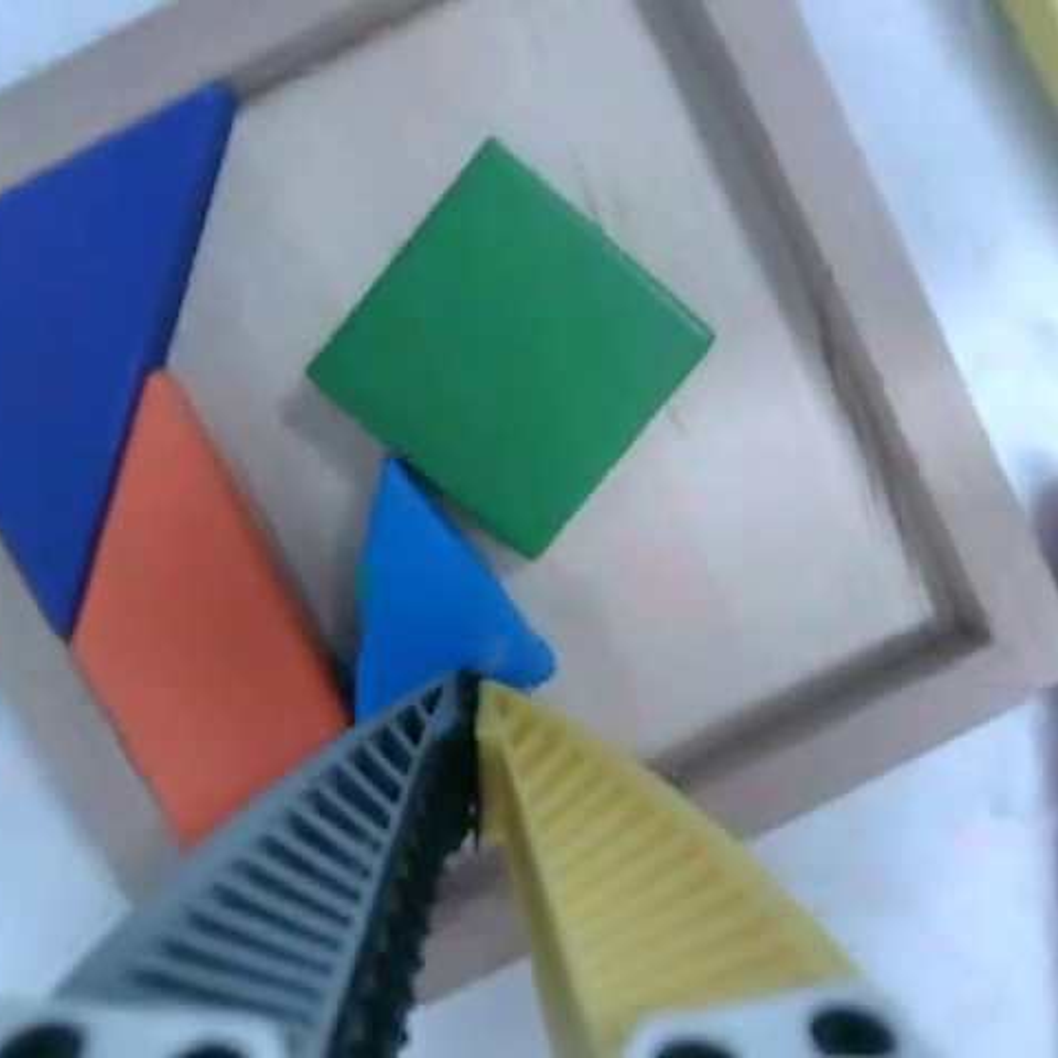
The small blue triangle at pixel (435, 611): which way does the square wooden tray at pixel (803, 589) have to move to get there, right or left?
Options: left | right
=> left
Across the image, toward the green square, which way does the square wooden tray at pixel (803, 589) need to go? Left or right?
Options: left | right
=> left
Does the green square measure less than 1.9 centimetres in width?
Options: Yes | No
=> No
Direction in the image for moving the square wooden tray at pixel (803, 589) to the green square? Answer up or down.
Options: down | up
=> up
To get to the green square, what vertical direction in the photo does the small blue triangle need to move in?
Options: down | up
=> up
